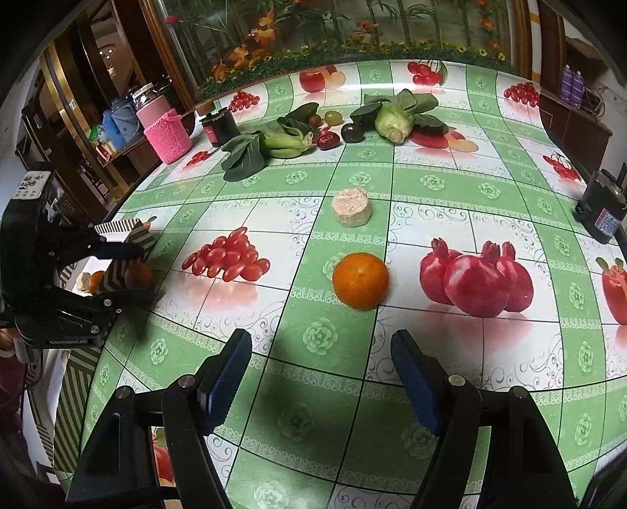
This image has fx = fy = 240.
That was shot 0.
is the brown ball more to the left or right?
left
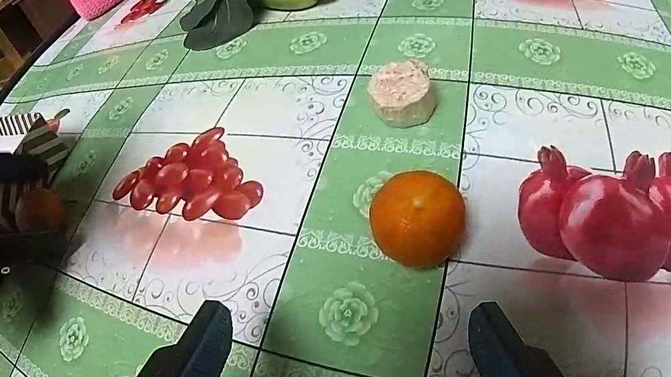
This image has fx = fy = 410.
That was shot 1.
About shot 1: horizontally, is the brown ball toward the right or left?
left
